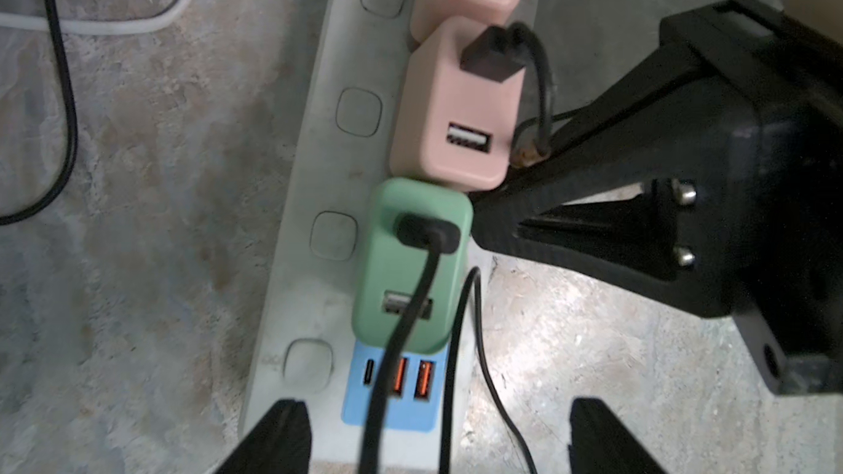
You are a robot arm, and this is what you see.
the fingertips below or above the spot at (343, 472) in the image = Above
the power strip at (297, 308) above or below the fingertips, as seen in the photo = Above
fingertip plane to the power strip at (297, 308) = 1.8 inches
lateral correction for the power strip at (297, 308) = Left
